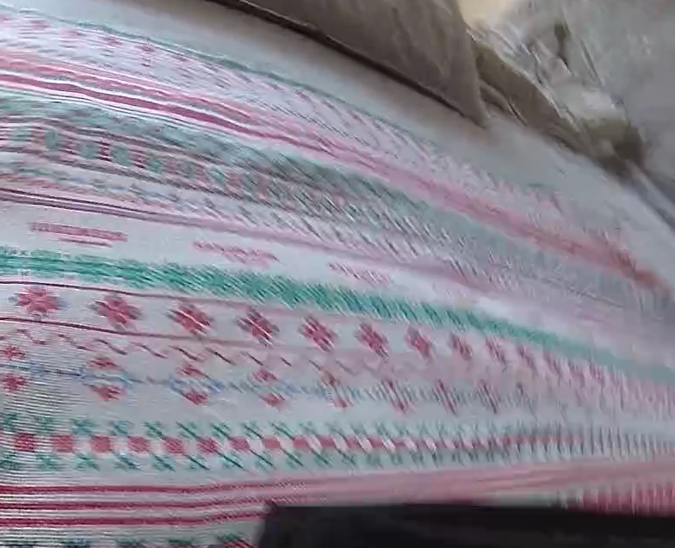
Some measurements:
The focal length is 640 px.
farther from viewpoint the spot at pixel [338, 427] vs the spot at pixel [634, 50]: The spot at pixel [634, 50].
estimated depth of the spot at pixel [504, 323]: 0.35 metres.
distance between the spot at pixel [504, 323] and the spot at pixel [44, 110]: 0.26 metres.
